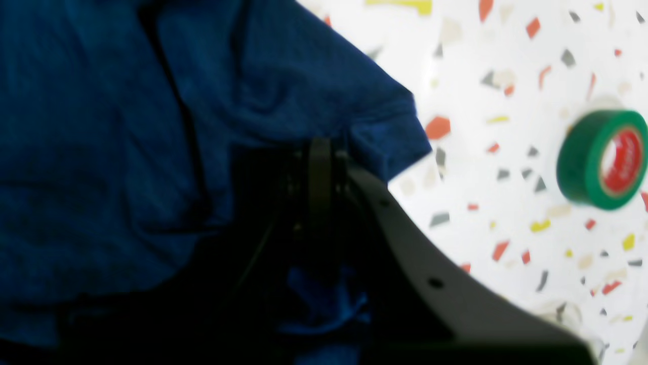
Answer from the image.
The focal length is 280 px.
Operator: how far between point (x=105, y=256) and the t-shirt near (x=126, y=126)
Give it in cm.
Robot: 4.6 cm
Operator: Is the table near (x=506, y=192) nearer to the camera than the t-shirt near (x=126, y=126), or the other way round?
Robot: the t-shirt
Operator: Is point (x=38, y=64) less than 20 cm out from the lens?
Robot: yes
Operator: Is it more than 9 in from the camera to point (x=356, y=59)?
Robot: no
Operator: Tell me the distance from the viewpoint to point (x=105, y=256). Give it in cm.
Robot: 9.5 cm
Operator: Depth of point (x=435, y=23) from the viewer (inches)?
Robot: 4.5 in
